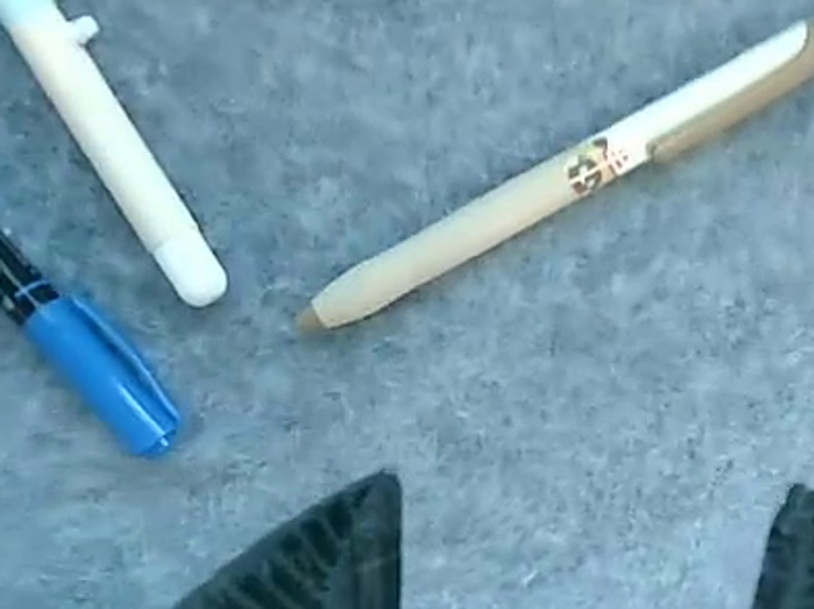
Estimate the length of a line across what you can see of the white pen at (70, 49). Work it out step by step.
Real size ≈ 1.7 cm
Edges: (33, 73), (94, 34)
Size in the image = √((94 - 33)² + (73 - 34)²) = 72 px
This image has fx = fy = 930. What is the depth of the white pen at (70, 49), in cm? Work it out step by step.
Depth = focal length · real size / size in the image = 930 · 1.7 / 72 = 22.0 cm
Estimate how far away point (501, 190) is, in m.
0.21
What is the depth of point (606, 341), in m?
0.22
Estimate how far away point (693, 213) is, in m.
0.22
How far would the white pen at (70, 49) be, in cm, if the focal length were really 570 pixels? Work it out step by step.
Depth = focal length · real size / size in the image = 570 · 1.7 / 72 = 13.5 cm
